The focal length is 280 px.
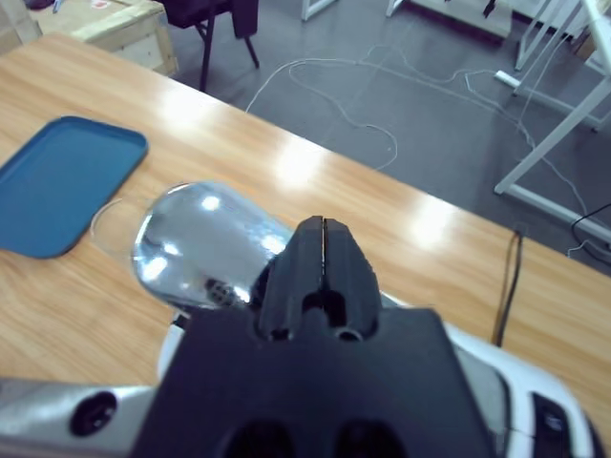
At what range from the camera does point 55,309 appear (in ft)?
1.04

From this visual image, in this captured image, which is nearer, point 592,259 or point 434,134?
point 592,259

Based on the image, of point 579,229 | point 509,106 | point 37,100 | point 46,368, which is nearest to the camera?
point 46,368

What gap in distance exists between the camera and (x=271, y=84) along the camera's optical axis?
72.61 inches

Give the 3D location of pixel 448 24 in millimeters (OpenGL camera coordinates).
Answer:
(1343, 2181, -2786)

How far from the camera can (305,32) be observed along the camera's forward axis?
2.27 meters

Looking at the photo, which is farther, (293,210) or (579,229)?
(579,229)

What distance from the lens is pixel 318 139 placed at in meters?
1.63

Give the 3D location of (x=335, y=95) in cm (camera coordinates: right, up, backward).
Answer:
(14.6, 97.5, -188.0)

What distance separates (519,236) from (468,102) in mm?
2070

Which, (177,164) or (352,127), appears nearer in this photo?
(177,164)

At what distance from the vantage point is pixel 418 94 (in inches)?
79.97

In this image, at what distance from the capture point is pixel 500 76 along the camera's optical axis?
2.30 metres

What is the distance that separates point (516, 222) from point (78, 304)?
71.81 inches

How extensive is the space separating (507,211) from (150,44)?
6.081 feet

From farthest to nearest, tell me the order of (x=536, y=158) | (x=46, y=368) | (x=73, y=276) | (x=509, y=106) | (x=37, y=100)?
(x=509, y=106) > (x=536, y=158) > (x=37, y=100) > (x=73, y=276) > (x=46, y=368)

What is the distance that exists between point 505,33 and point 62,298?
12.673ft

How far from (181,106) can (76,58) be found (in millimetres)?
262

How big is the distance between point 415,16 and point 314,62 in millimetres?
1528

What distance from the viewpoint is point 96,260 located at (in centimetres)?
35.2

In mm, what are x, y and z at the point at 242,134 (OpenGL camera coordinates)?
(-126, 194, -506)

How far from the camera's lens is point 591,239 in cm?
152.7

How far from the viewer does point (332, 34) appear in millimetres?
2314
